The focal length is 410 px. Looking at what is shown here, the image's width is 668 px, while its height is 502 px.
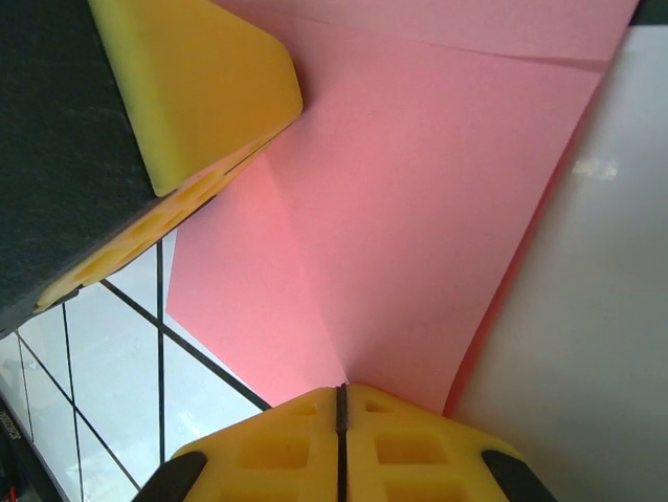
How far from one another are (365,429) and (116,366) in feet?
0.52

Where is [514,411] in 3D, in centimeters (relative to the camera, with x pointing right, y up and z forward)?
(3.2, -2.8, 7.2)

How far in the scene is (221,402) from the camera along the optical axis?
0.13 metres

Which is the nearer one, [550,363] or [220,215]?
[550,363]

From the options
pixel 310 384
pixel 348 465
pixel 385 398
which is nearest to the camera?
pixel 348 465

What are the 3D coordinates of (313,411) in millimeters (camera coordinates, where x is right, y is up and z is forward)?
(-4, -31, 79)

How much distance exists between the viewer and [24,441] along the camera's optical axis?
0.35m

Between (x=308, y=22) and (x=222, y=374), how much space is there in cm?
10.2

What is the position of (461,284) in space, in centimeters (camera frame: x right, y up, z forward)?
(2.3, -0.6, 7.4)

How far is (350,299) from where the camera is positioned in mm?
91

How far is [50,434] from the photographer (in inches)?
11.47

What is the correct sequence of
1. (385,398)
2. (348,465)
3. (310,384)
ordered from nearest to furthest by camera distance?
(348,465), (385,398), (310,384)

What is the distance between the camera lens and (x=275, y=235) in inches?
4.05

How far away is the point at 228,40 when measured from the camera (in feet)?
0.23

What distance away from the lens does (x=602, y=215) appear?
2.32 inches

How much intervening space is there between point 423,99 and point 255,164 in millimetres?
47

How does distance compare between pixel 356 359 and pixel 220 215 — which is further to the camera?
pixel 220 215

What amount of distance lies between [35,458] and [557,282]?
0.42 metres

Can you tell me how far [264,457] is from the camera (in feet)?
0.23

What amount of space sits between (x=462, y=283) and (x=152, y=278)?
0.12 m

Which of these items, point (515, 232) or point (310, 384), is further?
point (310, 384)

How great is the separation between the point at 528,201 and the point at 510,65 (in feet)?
0.07

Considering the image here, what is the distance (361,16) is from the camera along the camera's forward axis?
0.254 ft
